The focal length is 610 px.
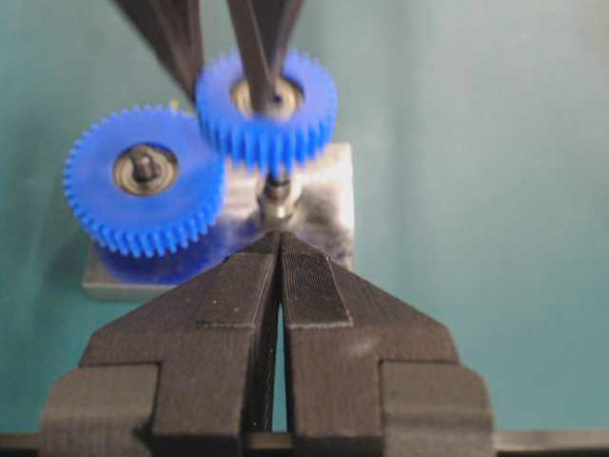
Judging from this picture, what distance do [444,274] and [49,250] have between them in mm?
186

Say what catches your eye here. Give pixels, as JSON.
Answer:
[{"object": "shaft", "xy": [277, 195]}]

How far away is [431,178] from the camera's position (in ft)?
1.03

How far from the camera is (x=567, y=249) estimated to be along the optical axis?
11.67 inches

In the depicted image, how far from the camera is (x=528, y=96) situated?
1.123 ft

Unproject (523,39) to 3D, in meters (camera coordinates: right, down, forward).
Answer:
(0.140, -0.112, 0.366)

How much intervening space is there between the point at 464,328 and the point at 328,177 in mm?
92

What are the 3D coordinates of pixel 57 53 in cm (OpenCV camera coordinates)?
(-13.4, -9.7, 34.4)

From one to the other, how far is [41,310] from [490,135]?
24.2cm

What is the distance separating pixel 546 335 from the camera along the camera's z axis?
0.28 meters

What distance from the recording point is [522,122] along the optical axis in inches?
13.10

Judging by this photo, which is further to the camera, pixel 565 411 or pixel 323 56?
pixel 323 56

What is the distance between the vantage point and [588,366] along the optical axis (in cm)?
26.8

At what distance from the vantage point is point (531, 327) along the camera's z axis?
27.7cm

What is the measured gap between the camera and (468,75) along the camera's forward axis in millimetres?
349

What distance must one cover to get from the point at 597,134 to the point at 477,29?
0.10 metres
